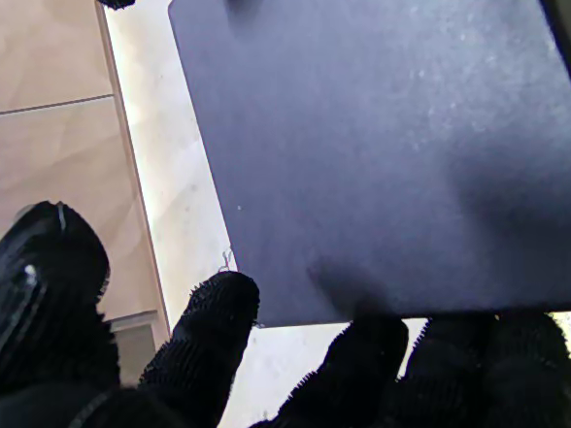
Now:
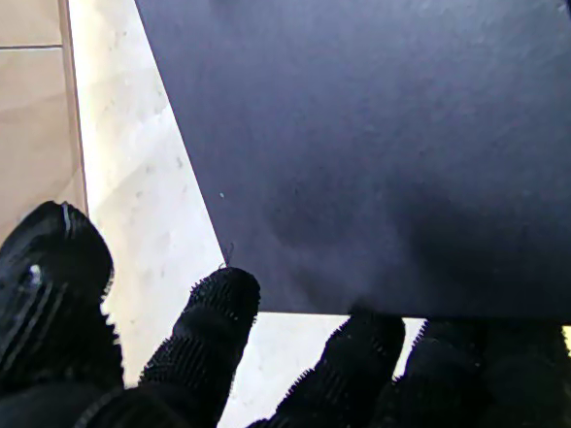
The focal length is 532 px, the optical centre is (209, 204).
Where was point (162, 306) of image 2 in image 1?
hidden
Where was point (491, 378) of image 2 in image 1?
on the gripper
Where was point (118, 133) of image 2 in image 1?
[166, 160]
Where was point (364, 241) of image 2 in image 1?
moved
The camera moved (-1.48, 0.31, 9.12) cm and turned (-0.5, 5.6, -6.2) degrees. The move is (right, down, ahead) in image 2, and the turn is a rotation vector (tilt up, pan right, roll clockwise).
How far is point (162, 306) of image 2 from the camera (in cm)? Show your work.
In image 1: hidden, so can't triangulate
Depth ≈ 43.0 cm
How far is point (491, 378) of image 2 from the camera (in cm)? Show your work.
In image 1: it moves with the camera, so can't triangulate
Depth ≈ 11.4 cm
